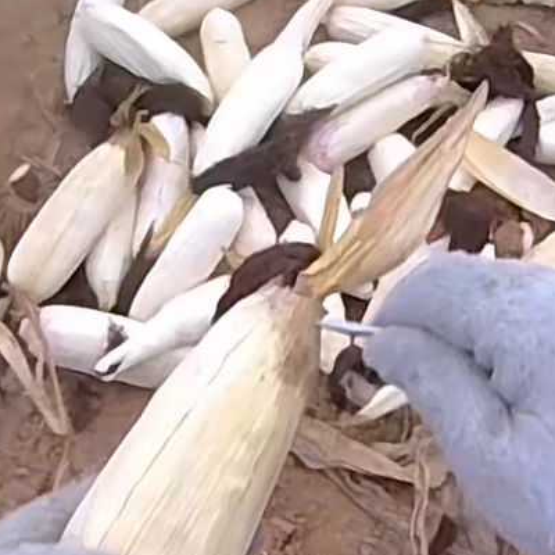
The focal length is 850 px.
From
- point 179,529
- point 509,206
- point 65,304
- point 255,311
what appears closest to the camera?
point 179,529

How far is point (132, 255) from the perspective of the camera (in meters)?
0.905

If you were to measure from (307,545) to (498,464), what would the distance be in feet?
1.877

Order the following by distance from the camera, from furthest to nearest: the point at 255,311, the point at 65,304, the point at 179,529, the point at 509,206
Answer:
1. the point at 509,206
2. the point at 65,304
3. the point at 255,311
4. the point at 179,529

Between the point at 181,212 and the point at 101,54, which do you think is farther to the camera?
the point at 101,54

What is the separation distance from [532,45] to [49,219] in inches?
25.97

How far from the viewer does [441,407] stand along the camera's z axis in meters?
0.293

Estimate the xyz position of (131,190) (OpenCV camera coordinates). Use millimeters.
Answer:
(-156, -93, 903)

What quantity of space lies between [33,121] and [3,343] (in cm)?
31.2

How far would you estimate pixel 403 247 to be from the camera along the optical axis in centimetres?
33.0

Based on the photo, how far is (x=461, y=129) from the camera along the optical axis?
352 millimetres

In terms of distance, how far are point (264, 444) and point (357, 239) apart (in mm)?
85

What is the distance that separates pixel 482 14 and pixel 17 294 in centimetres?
69.9

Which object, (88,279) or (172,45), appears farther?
(172,45)

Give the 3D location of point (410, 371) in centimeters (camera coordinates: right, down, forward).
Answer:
(4.7, 3.2, 30.2)

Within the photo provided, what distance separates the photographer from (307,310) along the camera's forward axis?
317 mm

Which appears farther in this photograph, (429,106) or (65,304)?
(429,106)

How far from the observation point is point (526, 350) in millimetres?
269

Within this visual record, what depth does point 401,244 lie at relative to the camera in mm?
330

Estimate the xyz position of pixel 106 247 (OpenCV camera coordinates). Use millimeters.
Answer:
(-181, -32, 901)

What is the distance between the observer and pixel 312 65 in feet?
3.211

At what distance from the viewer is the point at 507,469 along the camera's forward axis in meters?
0.269

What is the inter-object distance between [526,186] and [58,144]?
0.542 m
